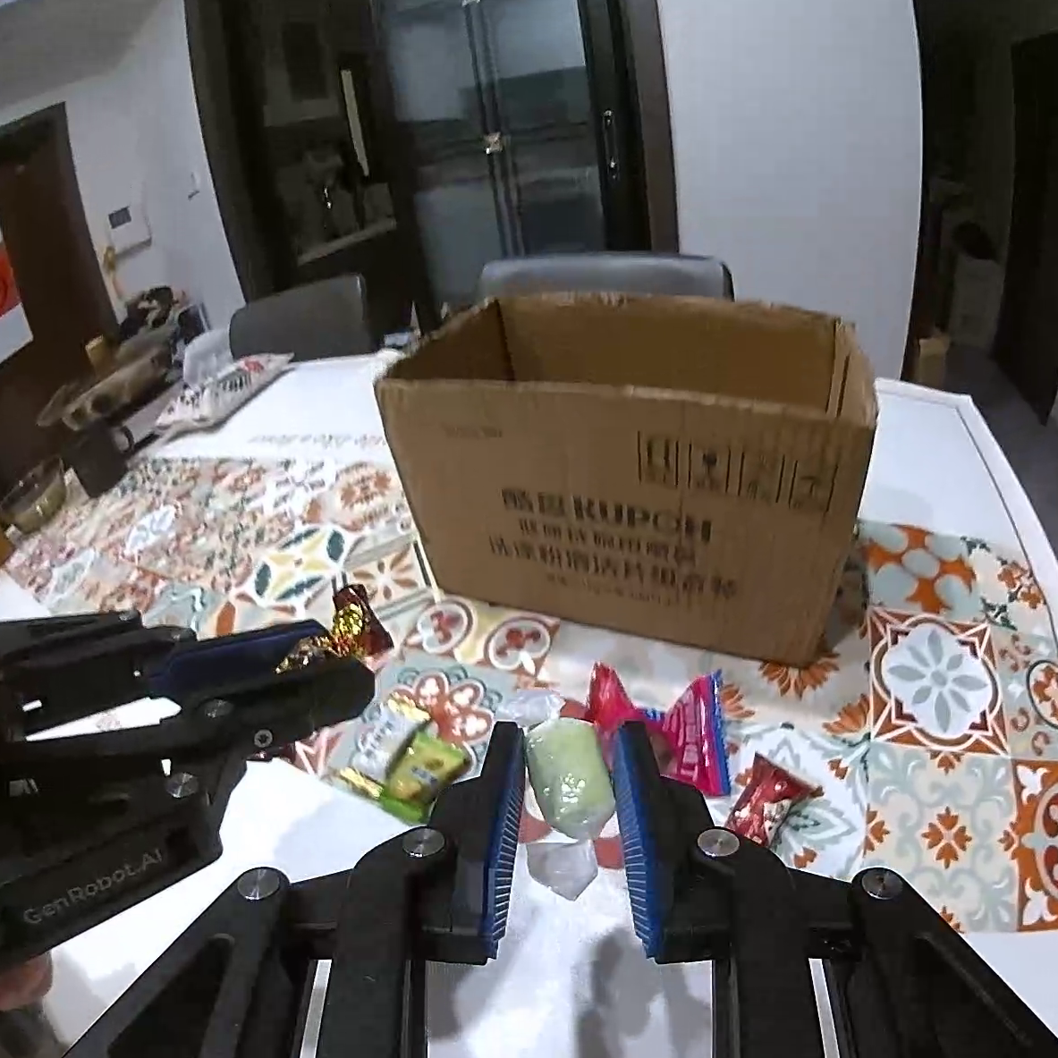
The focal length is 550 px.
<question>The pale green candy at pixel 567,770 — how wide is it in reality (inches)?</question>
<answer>0.6 inches</answer>
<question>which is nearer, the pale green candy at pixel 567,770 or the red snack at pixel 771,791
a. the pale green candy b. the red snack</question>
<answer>a</answer>
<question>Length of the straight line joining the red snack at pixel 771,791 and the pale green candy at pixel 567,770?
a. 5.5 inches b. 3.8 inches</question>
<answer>a</answer>
